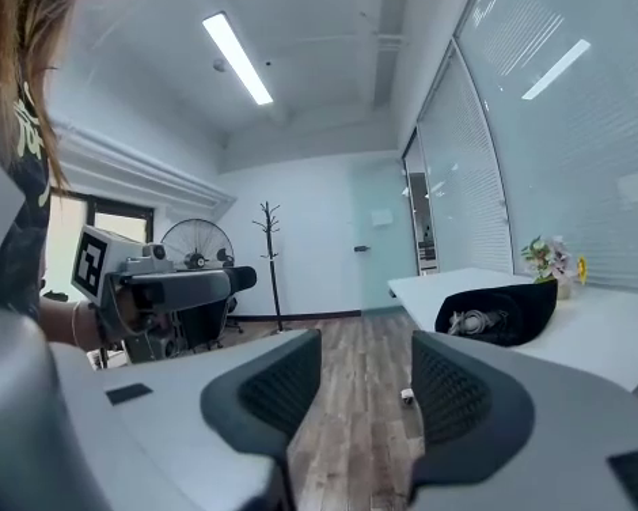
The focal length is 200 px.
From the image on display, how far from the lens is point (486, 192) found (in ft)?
2.900

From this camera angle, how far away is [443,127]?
1265 millimetres

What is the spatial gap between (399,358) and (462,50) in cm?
243.6

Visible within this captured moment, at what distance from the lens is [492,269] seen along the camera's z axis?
0.924 metres

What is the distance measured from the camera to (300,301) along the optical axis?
3056 millimetres

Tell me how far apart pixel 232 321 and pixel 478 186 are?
354.4 centimetres

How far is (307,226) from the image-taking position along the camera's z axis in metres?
3.017

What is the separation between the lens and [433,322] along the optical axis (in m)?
0.494

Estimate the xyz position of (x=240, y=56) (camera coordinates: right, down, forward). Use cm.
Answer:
(-82.7, -175.2, 137.0)

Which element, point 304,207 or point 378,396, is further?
point 304,207

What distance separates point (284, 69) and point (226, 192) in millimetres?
1986

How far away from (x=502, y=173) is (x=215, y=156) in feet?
13.135

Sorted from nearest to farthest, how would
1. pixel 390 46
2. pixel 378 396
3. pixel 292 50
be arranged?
1. pixel 378 396
2. pixel 390 46
3. pixel 292 50

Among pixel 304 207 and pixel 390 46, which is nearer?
pixel 390 46

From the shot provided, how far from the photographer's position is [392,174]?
108.10 inches

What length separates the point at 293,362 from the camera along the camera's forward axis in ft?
0.280

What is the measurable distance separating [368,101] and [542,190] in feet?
10.346

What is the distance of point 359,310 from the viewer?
112.32 inches

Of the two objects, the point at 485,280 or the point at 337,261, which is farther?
the point at 337,261

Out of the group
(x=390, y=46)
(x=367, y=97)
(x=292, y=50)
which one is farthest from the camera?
(x=367, y=97)

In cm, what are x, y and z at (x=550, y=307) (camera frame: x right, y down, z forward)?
(49.0, 13.8, 27.0)

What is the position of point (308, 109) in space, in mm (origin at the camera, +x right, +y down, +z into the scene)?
(-275, -2469, 3036)

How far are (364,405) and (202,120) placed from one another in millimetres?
4216
